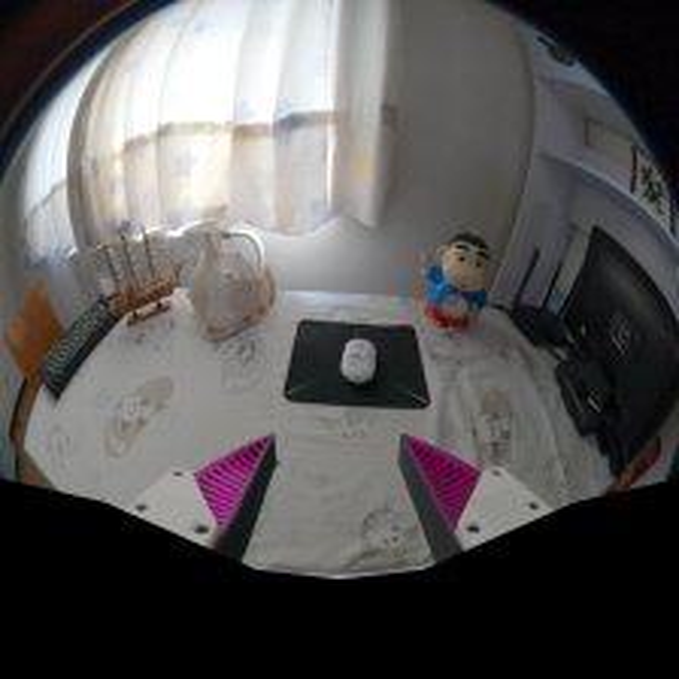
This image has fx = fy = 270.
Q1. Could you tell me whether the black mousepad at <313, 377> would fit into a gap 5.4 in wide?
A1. no

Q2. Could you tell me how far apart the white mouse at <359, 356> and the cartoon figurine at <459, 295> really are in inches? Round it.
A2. 10 in

